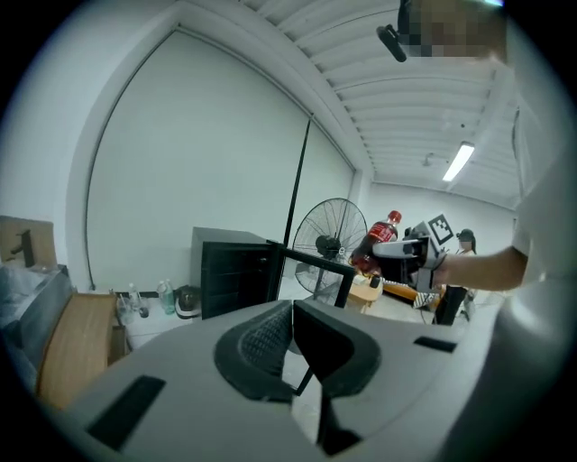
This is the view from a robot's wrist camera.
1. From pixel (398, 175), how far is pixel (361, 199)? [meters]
about 1.33 m
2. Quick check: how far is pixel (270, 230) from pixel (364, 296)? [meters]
about 1.49 m
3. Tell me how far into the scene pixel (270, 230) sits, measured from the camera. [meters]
about 1.45 m
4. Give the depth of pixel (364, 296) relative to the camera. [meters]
about 1.56 m
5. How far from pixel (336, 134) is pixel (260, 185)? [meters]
about 1.61 m
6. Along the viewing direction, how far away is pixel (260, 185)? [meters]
about 1.24 m
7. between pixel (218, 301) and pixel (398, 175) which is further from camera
pixel (398, 175)
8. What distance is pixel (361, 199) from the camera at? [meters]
about 2.96 m
